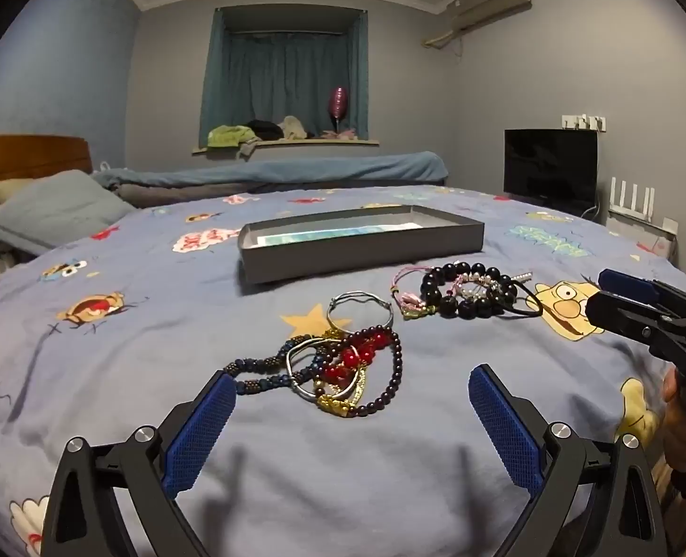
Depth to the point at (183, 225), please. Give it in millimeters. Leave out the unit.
651
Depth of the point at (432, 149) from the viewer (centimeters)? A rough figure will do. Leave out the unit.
259
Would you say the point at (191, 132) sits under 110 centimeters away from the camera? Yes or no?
No
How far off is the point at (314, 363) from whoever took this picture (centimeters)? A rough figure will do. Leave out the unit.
17
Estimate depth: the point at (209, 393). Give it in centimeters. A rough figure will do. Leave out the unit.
9
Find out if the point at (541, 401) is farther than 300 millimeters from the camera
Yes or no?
No
